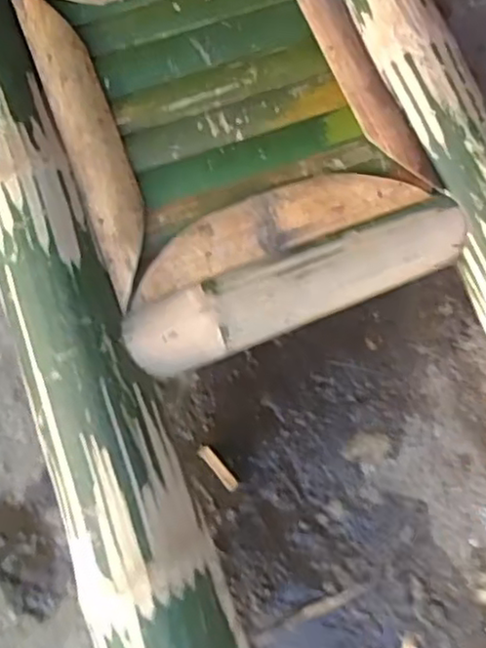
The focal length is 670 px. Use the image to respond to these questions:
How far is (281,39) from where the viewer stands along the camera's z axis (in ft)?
2.155

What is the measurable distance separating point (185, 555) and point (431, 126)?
1.443 ft

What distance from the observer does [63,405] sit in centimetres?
56.5

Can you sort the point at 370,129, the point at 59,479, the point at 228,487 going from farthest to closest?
the point at 228,487, the point at 370,129, the point at 59,479

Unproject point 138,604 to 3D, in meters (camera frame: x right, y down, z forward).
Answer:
(-0.075, 0.204, 0.533)

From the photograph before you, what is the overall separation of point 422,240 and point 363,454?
0.232m

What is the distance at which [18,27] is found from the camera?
0.642 metres

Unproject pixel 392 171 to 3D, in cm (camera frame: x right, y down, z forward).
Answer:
(14.7, -15.0, 62.7)

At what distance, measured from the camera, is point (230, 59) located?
64.9 cm

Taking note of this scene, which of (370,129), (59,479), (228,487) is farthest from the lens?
(228,487)

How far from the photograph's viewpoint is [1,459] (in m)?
0.723

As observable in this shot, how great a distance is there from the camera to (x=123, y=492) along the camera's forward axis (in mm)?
553

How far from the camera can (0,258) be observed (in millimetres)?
601

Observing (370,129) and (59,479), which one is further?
(370,129)

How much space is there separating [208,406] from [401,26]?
43.3 centimetres

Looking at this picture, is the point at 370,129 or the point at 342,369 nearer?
the point at 370,129

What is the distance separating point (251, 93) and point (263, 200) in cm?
12.0

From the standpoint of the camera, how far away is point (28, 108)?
0.616 m

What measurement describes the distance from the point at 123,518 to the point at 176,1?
49.5 cm

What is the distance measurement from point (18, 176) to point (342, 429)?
1.318 feet

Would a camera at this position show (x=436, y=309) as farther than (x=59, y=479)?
Yes

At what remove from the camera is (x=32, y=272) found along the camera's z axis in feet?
1.901

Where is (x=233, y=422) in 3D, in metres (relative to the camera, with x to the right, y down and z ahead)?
(-0.007, 0.096, 0.710)
